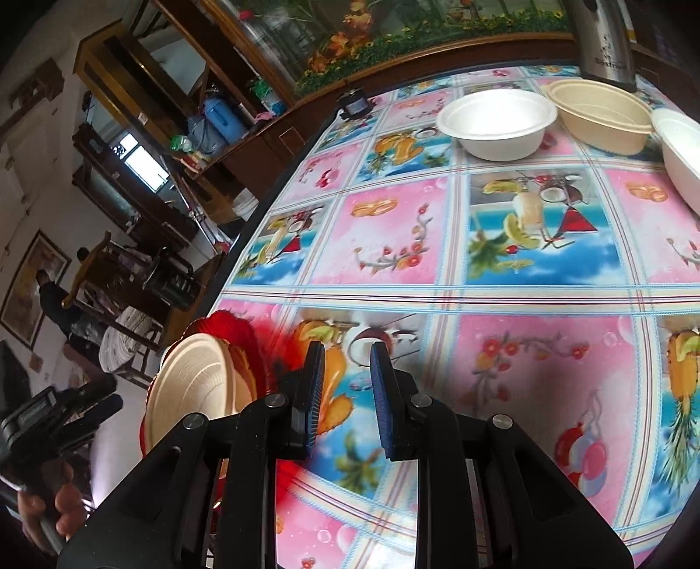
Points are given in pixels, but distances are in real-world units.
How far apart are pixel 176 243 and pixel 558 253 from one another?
3810mm

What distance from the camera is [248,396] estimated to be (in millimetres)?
157

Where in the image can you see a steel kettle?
(604,40)

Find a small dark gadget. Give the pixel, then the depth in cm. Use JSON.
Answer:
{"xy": [357, 105], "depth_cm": 45.9}

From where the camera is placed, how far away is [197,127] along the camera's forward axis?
134.6 cm

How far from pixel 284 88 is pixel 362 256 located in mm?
1405

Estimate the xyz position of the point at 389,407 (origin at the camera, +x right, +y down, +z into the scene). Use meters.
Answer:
(0.013, 0.038, 0.077)

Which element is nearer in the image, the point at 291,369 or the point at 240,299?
the point at 291,369

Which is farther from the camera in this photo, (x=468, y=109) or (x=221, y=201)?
(x=221, y=201)

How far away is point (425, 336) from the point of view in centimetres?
16.7

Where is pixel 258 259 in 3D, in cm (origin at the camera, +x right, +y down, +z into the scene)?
(-11.3, -3.4, 33.5)

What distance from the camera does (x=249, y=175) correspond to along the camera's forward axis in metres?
1.547

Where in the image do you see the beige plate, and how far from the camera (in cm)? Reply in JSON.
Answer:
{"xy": [192, 389], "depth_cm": 20.6}

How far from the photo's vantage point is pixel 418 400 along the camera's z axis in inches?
3.02

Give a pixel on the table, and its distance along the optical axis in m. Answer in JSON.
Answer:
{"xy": [502, 288], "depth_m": 0.155}

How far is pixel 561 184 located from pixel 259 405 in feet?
0.858

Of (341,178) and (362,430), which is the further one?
(341,178)

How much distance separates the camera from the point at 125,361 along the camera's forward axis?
1.117 meters

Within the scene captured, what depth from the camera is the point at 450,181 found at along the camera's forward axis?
23.4 centimetres

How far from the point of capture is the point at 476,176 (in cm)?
22.1

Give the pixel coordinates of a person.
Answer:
[53, 297]

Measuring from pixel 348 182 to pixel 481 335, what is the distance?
0.256 metres
